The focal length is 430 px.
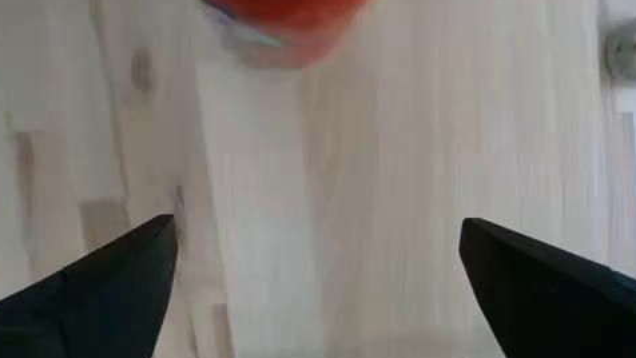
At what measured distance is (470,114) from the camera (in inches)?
8.53

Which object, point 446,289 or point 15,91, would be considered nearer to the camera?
point 446,289

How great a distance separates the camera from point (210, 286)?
0.368 meters

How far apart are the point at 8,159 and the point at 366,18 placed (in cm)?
31.5

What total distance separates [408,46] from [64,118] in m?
0.282

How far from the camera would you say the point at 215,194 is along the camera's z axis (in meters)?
0.211

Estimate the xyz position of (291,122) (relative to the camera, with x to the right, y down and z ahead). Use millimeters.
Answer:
(-13, -28, 210)

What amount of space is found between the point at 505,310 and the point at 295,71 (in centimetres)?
14.7

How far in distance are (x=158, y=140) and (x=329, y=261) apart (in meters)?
0.200

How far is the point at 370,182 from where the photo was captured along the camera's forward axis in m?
0.217

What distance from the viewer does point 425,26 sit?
0.209m

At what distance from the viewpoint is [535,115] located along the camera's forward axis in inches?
8.64

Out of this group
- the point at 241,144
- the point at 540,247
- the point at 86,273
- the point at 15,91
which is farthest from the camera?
the point at 15,91

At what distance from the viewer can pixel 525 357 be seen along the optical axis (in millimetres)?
87

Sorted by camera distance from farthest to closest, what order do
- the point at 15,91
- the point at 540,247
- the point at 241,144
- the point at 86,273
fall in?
the point at 15,91
the point at 241,144
the point at 540,247
the point at 86,273

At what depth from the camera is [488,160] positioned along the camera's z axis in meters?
0.221

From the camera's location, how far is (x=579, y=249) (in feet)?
0.759

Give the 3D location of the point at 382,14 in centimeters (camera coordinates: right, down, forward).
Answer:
(3.1, -7.9, 20.6)

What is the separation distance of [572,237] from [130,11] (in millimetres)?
340

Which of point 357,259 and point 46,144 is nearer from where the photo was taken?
point 357,259

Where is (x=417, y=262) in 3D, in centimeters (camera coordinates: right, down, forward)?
(5.0, 4.2, 22.5)

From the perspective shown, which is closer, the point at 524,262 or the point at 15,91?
the point at 524,262

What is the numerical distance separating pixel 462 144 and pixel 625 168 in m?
0.251
